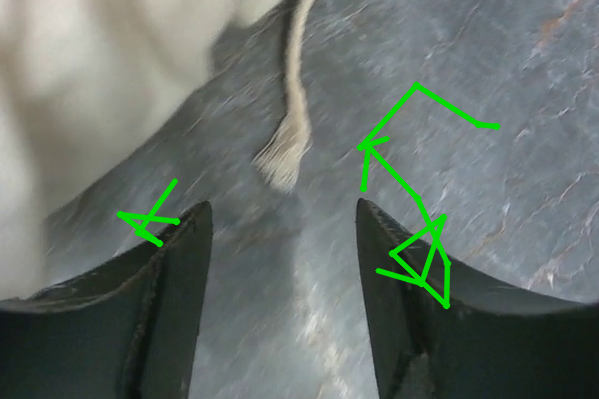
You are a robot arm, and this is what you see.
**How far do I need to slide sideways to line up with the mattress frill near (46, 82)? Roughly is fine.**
4cm to the left to line up with the mattress frill near (46, 82).

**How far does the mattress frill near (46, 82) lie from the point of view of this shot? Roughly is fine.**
Looks like 8cm.

